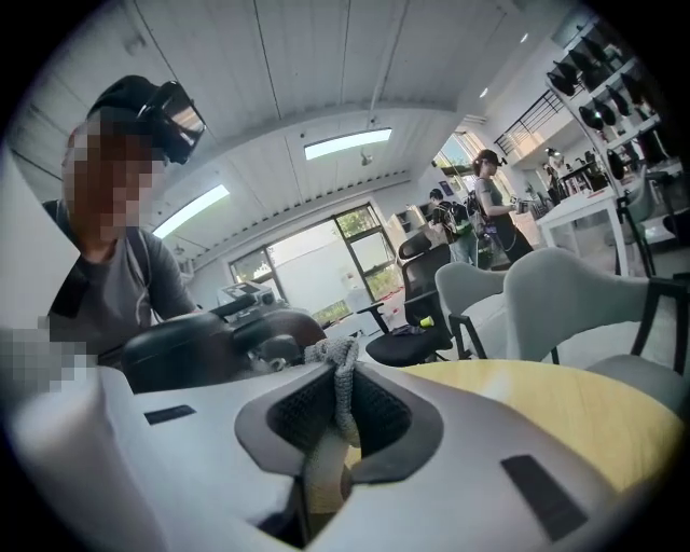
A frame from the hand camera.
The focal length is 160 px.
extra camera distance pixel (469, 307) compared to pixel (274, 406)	74 cm
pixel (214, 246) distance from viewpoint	289 cm
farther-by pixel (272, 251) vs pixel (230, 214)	89 cm
